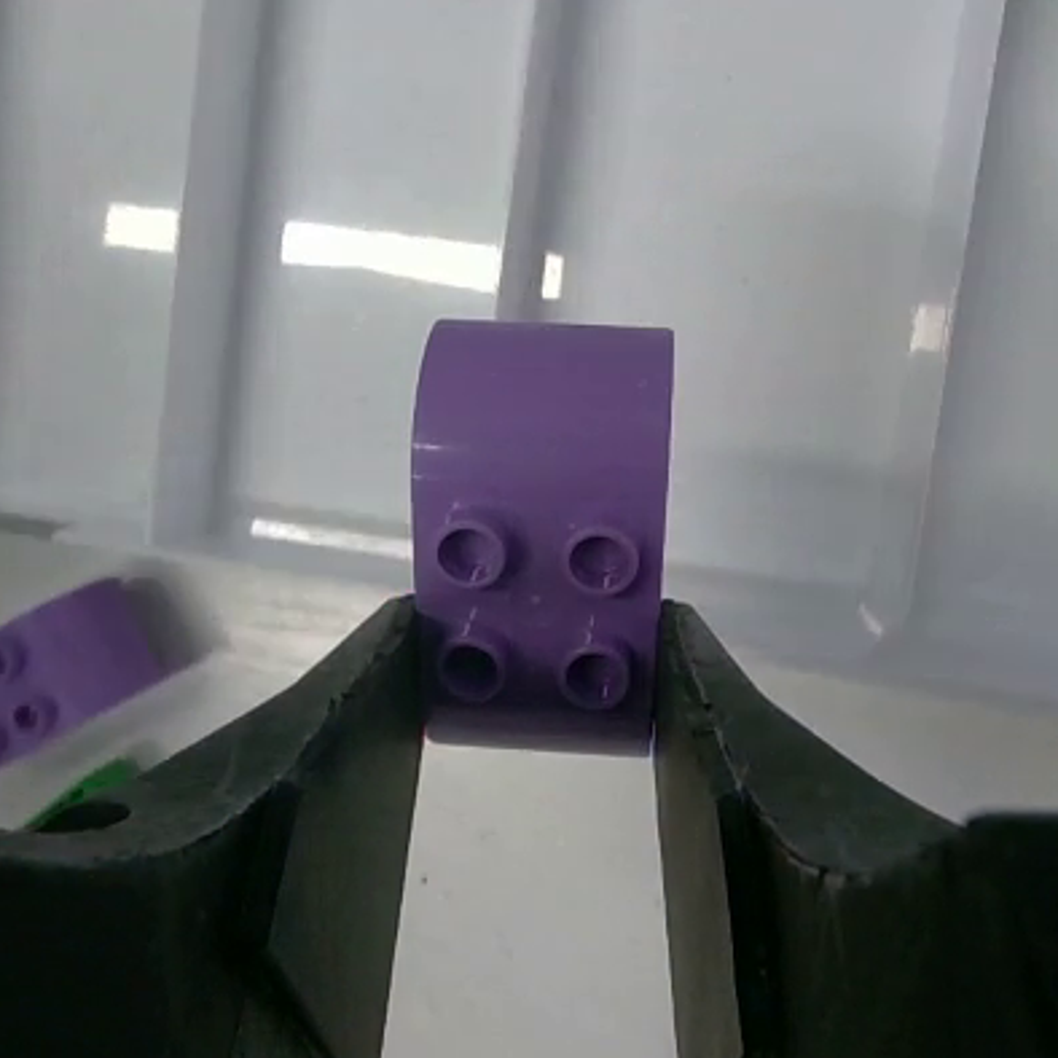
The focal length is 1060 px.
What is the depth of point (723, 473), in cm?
27.5
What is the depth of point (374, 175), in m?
0.28
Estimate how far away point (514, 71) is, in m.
0.27
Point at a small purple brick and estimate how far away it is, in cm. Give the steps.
Pixel: (52, 669)
Edges: (10, 624), (66, 731)
Size in the image = √((66 − 10)² + (731 − 624)²) = 121 px
Physical size ≈ 3.1 cm
Distance = focal length × physical size / size in the image = 1060 × 3.1 / 121 = 27.2 cm
